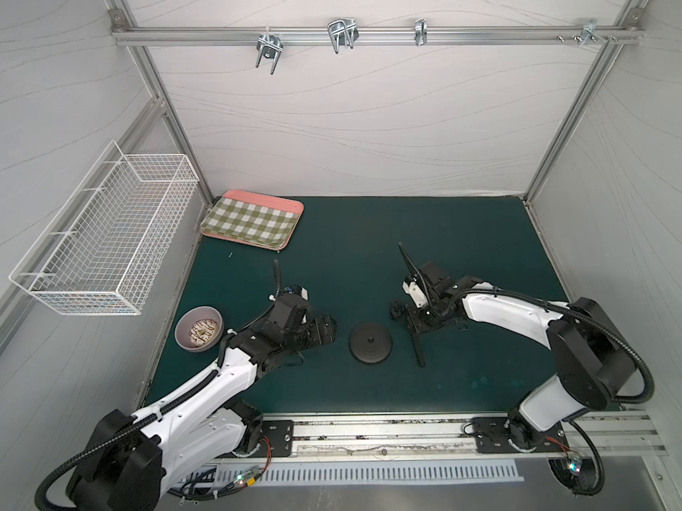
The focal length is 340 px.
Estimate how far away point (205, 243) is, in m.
1.127
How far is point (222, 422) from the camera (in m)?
0.612
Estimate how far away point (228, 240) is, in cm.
111.2
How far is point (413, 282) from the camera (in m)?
0.757
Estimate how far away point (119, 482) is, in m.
0.420
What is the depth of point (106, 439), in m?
0.415
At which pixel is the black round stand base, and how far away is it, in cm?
(368, 343), 88.2 cm
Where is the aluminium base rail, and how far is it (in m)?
(327, 441), 0.761 m
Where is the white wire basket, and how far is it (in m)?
(105, 247), 0.702 m
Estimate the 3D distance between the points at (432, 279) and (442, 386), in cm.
29.8
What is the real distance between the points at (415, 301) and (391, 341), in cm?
14.5
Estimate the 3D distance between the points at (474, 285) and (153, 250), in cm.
62.1
